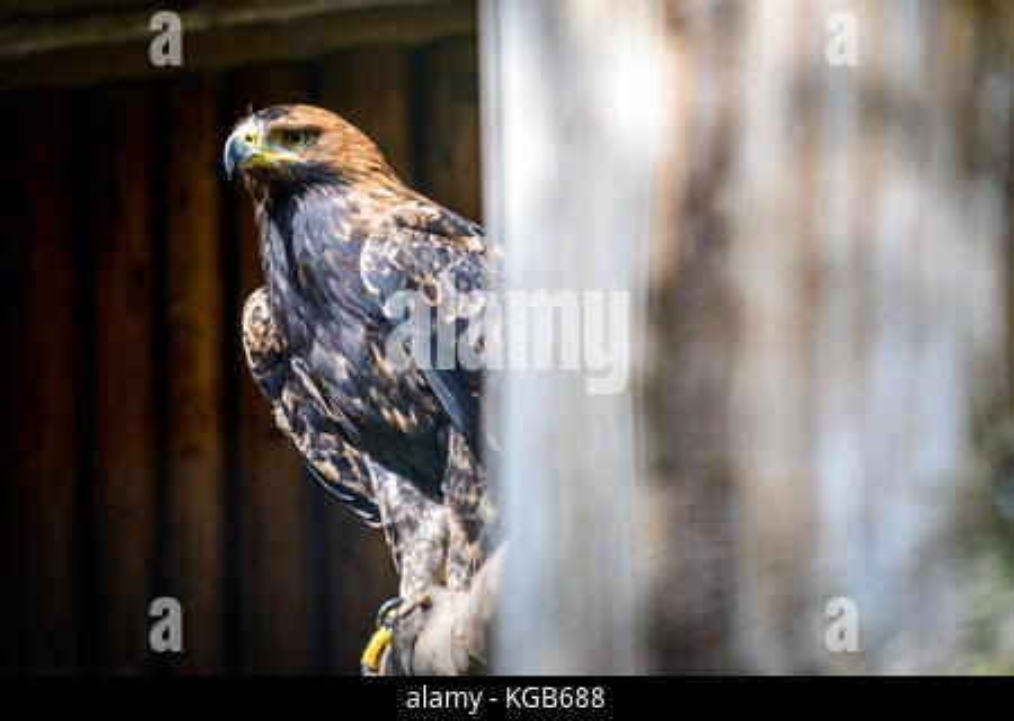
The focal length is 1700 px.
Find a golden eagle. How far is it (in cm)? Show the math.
Pixel: (354, 332)
Edge pixels: (291, 107), (449, 584)
Apparent size = sqrt((449 - 291)**2 + (584 - 107)**2) = 502 px
True size ~ 58.0 cm
Distance from the camera = focal length * true size / apparent size = 1700 * 58.0 / 502 = 196.4 cm
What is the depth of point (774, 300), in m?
1.304
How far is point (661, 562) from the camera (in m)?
1.317
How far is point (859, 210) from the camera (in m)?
1.305
